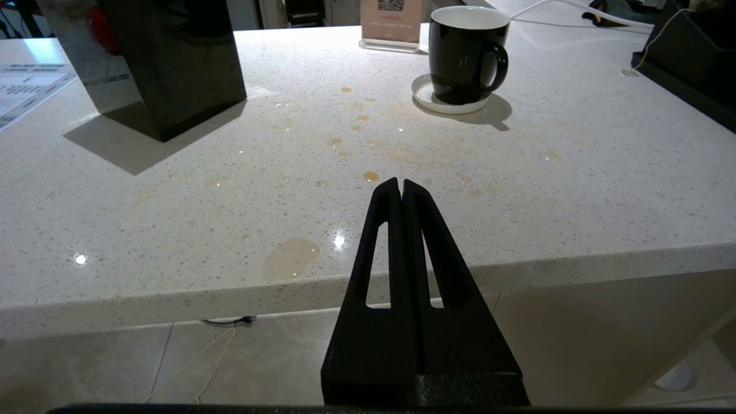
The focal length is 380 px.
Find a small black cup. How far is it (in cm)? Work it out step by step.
Position in the image: (468, 27)
Edges: (429, 53), (508, 57)
Span in pixels = sqrt((508 - 429)**2 + (57 - 53)**2) = 79 px
Real span ~ 9.4 cm
Distance from the camera = focal length * real span / span in pixels = 380 * 9.4 / 79 = 45.2 cm
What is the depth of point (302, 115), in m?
0.468
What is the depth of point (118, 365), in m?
1.132
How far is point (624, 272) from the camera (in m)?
0.316
